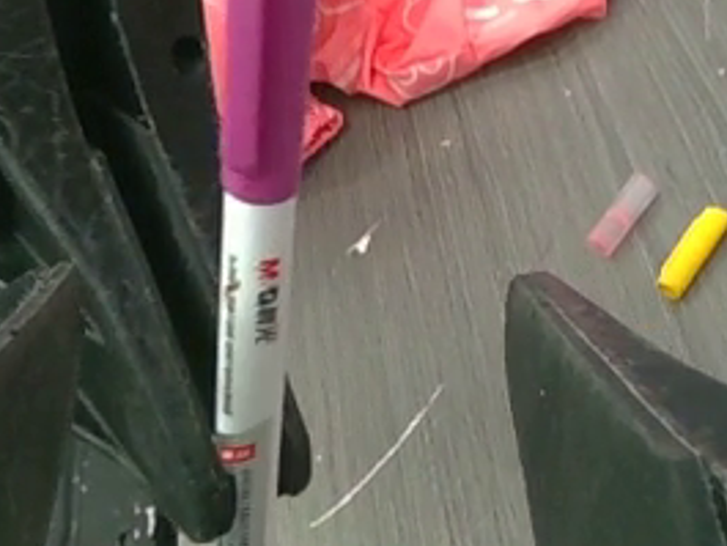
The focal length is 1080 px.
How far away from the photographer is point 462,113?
1.834 ft

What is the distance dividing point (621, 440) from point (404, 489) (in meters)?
0.35

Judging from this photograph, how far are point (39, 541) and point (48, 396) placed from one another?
1.7 centimetres

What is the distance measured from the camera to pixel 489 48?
1.808 feet

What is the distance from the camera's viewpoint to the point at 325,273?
53.3cm

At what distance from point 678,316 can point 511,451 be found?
8.6 centimetres

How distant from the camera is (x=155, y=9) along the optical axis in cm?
19.6

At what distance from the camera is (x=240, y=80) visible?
13.3 cm

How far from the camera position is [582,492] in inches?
4.47

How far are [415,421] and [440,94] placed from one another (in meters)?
0.19

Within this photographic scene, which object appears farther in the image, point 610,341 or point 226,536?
point 226,536

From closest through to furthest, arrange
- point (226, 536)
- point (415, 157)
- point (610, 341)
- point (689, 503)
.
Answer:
point (689, 503)
point (610, 341)
point (226, 536)
point (415, 157)

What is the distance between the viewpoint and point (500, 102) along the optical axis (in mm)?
552

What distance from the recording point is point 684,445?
87 mm

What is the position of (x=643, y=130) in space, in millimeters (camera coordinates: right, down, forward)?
(130, -67, 506)

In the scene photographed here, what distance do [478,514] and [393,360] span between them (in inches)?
3.32

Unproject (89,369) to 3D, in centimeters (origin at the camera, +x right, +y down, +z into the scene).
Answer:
(-4.8, 1.7, 19.0)

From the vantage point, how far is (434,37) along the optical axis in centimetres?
55.3

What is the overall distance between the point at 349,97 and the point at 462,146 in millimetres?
87

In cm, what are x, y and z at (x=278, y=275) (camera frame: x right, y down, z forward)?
(-1.2, 0.0, 15.5)

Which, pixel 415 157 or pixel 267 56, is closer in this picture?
pixel 267 56

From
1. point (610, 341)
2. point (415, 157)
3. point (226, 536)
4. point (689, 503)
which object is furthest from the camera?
point (415, 157)
